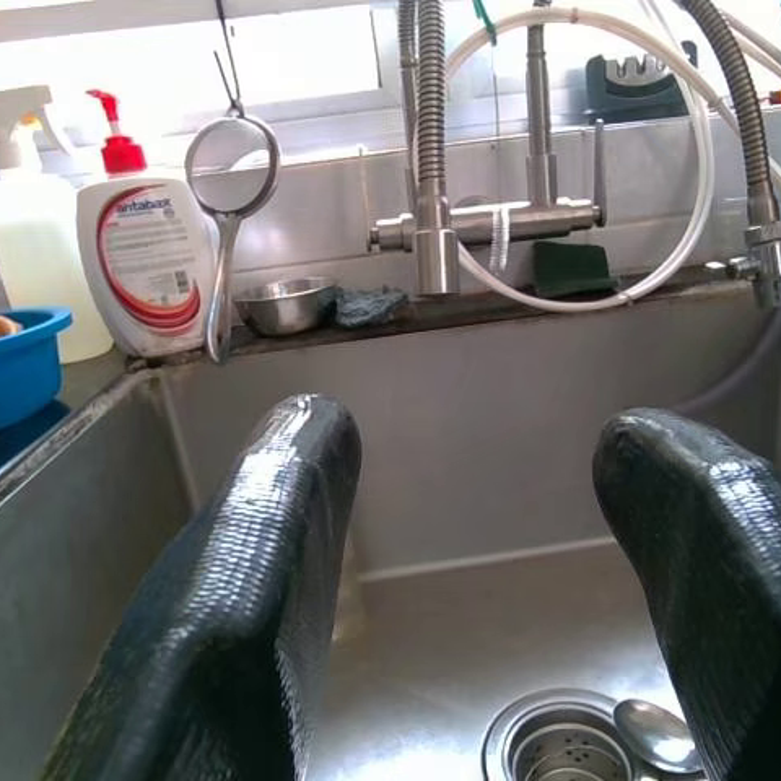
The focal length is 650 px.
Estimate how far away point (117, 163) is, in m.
0.474
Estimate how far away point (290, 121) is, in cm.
59.7
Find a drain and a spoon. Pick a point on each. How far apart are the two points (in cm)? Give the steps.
Drain: at (555, 736), depth ≈ 41.8 cm
Spoon: at (656, 736), depth ≈ 38.1 cm
Gap across the image ≈ 5.6 cm
Depth gap = 41.8 − 38.1 = 3.7 cm
Total distance = √(gap across the image² + depth gap²) = √(5.6² + 3.7²) = 6.7 cm
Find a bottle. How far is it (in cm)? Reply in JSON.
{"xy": [28, 210], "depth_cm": 47.8}
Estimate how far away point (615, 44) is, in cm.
56.6
